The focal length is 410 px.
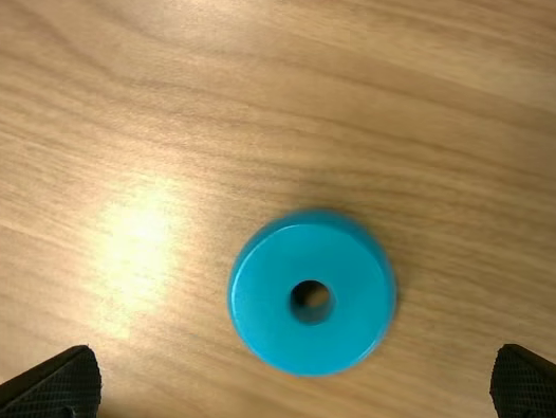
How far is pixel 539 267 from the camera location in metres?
0.15

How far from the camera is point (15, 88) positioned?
16.8 centimetres

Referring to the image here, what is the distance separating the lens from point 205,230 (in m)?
0.17

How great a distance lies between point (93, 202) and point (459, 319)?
0.509 feet

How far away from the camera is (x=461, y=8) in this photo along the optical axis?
14.6 cm

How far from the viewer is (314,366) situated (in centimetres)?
14.8

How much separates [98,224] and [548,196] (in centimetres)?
17.7

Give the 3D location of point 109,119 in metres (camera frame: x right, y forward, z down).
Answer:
(-0.067, 0.165, -0.036)

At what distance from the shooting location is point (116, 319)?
0.17 m

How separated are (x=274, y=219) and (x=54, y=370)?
0.10m

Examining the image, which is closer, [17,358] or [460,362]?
[460,362]

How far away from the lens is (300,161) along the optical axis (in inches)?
6.25

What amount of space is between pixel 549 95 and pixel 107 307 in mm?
193

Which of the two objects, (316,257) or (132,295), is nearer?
(316,257)

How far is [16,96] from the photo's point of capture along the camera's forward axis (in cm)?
16.9

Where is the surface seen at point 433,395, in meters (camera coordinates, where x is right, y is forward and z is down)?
(0.064, 0.163, 0.077)
